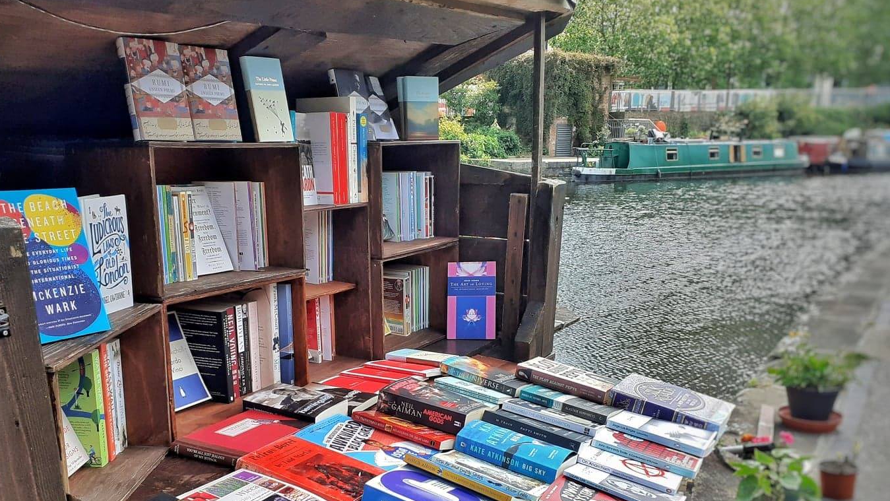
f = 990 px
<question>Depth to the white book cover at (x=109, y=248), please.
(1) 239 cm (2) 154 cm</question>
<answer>(2) 154 cm</answer>
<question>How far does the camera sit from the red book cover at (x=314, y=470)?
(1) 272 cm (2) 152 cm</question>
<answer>(2) 152 cm</answer>
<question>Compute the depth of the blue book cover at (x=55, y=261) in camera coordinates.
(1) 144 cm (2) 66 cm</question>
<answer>(1) 144 cm</answer>
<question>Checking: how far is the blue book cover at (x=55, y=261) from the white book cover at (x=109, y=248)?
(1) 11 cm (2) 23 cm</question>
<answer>(1) 11 cm</answer>
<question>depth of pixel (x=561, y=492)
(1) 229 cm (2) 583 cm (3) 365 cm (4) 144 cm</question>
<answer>(4) 144 cm</answer>
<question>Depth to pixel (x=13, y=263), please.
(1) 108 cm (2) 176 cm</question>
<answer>(1) 108 cm</answer>
